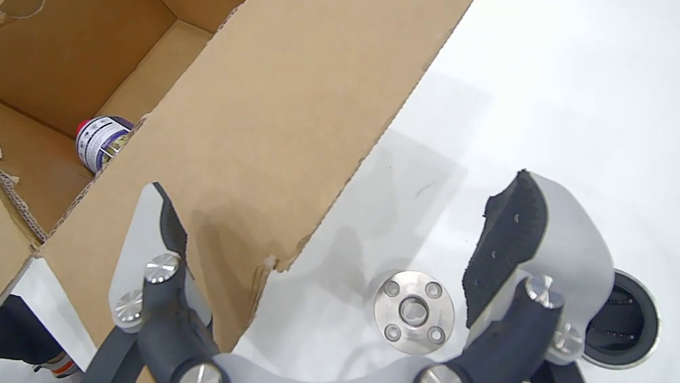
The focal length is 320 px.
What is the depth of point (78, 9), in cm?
35.6
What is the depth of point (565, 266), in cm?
7.4
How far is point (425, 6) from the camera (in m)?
0.14
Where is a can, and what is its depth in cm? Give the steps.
Location: (101, 138)
Opposite edges: (80, 160), (116, 116)
Apparent span = √((116 - 80)² + (160 - 116)²) = 57 px
Actual span ≈ 5.6 cm
Distance from the camera = focal length · actual span / apparent span = 320 · 5.6 / 57 = 31.4 cm
